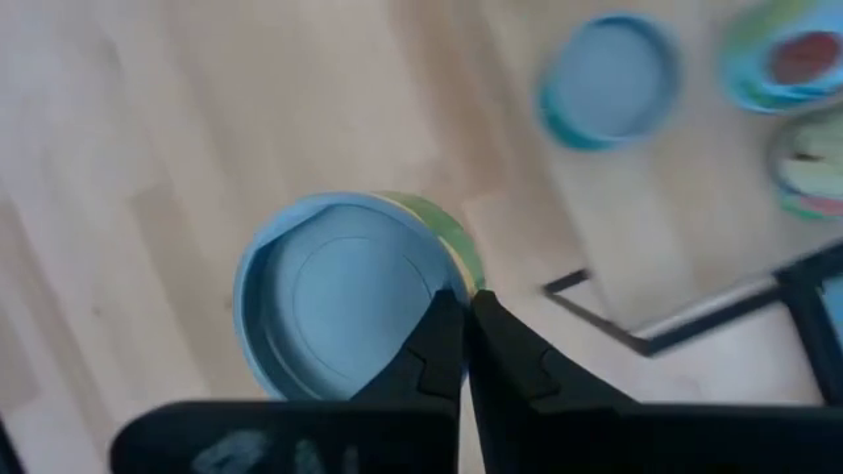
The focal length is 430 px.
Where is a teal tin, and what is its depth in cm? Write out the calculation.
Location: (610, 80)
Opposite edges: (567, 42), (654, 128)
Apparent size = √((654 − 567)² + (128 − 42)²) = 122 px
True size ≈ 6.0 cm
Depth = focal length × true size / apparent size = 430 × 6.0 / 122 = 21.1 cm
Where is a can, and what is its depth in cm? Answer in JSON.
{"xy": [349, 261], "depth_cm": 11.6}
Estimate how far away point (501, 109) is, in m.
0.384
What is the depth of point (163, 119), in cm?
38.1
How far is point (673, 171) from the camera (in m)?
0.241
